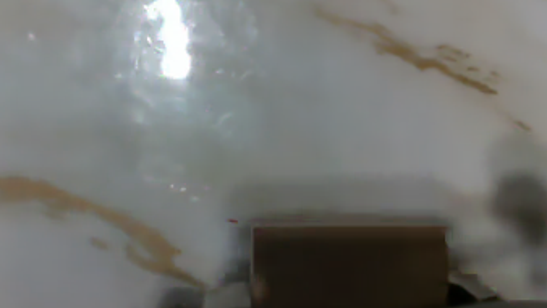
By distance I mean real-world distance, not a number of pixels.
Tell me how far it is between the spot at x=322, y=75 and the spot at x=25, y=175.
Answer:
Roughly 14.0 cm.
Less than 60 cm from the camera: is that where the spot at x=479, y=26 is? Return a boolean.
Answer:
True
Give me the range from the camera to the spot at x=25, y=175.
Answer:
Depth: 31.8 cm.
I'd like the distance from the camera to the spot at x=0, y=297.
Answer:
Somewhere near 31.9 cm.
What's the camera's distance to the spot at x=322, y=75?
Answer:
Depth: 33.0 cm.
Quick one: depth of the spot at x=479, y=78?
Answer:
About 33.7 cm from the camera.
